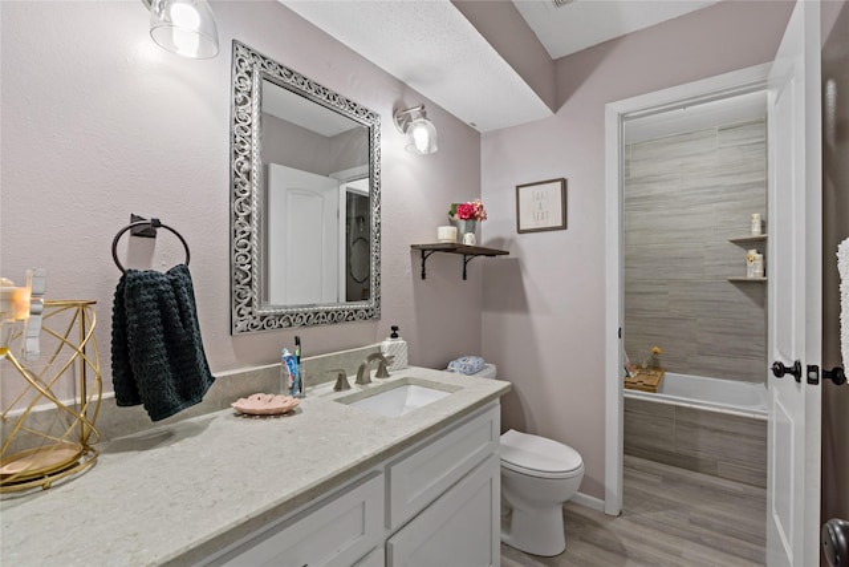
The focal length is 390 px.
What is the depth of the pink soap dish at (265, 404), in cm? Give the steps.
Edge pixels: (231, 404), (298, 404)
Real span: about 20.0 cm
Apparent span = 298 - 231 = 67 px
Depth = focal length * real span / apparent span = 390 * 20.0 / 67 = 116.4 cm
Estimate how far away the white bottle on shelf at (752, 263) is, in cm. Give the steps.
Edge pixels: (751, 248), (749, 278)
Real span: about 22.3 cm
Apparent span = sqrt((751 - 749)^2 + (278 - 248)^2) = 30 px
Depth = focal length * real span / apparent span = 390 * 22.3 / 30 = 289.9 cm
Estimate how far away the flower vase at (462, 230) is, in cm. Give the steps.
Edge pixels: (453, 222), (478, 222)
Real span: about 13.8 cm
Apparent span = 478 - 453 = 25 px
Depth = focal length * real span / apparent span = 390 * 13.8 / 25 = 215.3 cm
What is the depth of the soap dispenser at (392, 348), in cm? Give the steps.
Edge pixels: (390, 327), (407, 366)
Real span: about 19.0 cm
Apparent span = sqrt((407 - 390)^2 + (366 - 327)^2) = 43 px
Depth = focal length * real span / apparent span = 390 * 19.0 / 43 = 172.3 cm
